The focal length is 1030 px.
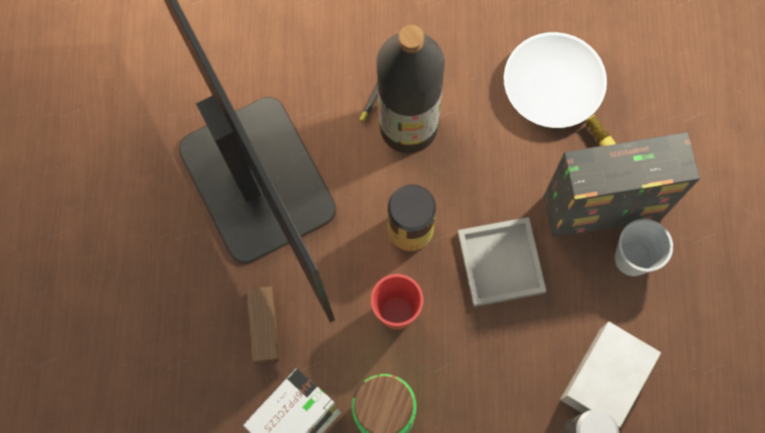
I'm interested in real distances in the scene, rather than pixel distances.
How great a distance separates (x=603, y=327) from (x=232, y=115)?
611mm

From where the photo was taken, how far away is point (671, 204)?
1423 mm

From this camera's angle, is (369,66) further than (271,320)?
Yes

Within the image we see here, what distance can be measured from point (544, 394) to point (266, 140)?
54.7 centimetres

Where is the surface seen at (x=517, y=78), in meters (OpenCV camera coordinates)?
(0.203, -0.207, 1.554)

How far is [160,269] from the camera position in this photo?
1497 mm

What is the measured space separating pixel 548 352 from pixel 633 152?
317 mm

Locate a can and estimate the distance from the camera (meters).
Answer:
(411,216), 1.386 meters

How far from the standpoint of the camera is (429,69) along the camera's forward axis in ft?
4.257

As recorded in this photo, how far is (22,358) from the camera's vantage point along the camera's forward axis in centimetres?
146.6

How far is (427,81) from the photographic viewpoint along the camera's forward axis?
4.284ft

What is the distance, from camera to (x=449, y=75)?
1571mm

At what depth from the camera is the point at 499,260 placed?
1.490 metres

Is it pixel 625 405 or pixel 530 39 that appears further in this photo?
pixel 530 39

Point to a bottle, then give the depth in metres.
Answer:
(410, 89), 1.309 metres

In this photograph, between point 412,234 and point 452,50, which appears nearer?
point 412,234

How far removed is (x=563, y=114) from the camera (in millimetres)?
1544

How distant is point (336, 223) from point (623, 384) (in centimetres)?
46.4

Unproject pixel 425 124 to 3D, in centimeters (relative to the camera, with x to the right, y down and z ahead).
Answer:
(6.0, -12.8, 143.4)
